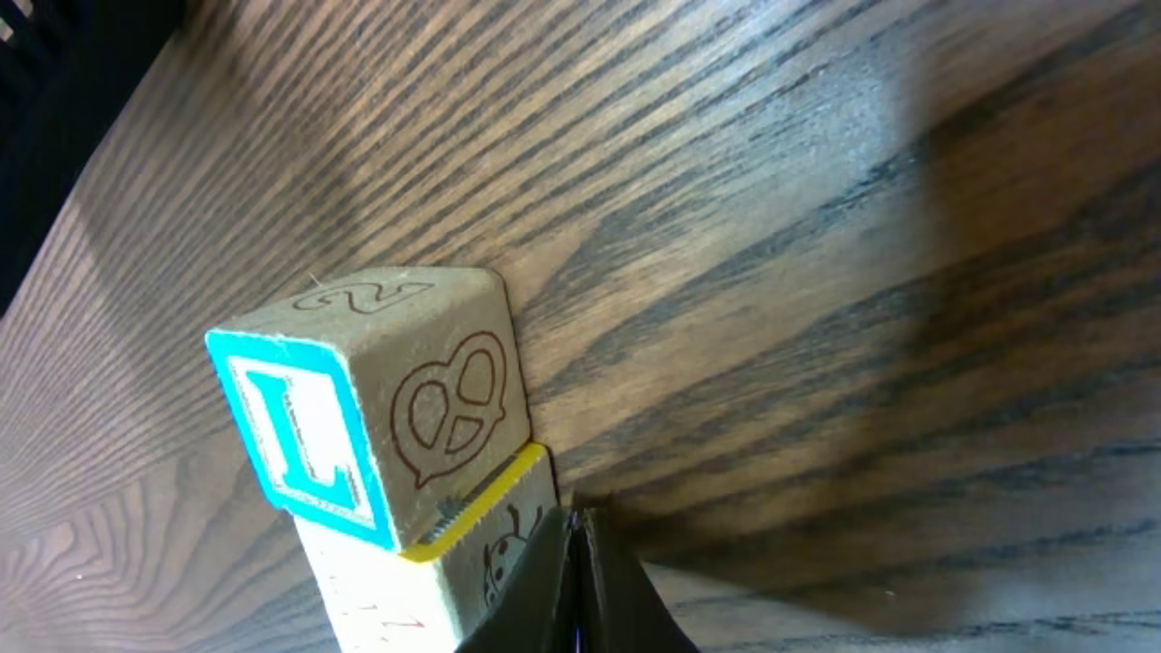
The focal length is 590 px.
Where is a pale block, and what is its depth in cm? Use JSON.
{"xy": [369, 369], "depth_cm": 6.8}
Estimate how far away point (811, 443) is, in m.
0.073
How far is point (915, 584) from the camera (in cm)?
7.3
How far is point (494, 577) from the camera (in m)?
0.087
